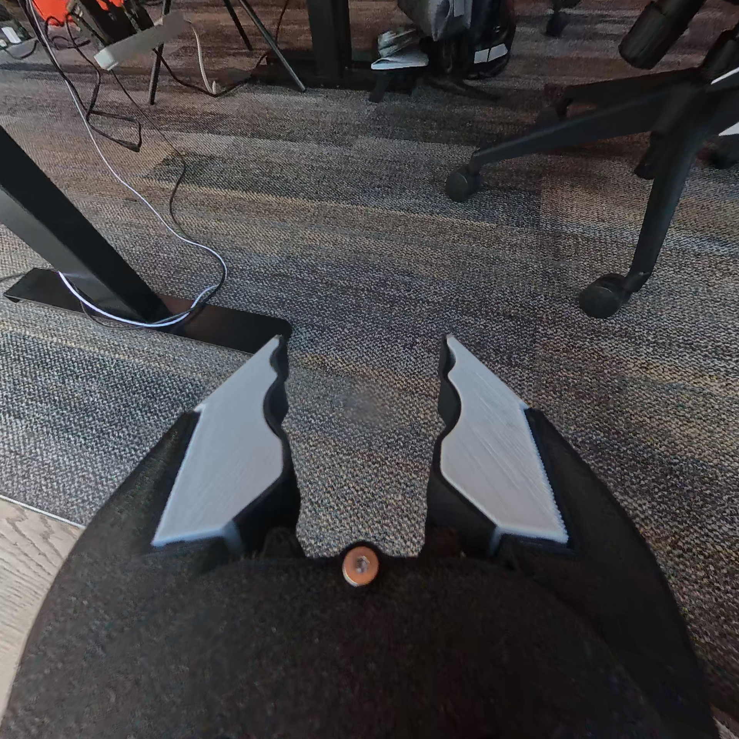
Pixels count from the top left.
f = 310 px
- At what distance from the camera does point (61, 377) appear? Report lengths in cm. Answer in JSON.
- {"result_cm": 51.5}
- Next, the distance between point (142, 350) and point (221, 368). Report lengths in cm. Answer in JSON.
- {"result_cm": 15.4}
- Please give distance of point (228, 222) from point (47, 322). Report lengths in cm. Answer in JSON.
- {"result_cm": 39.8}
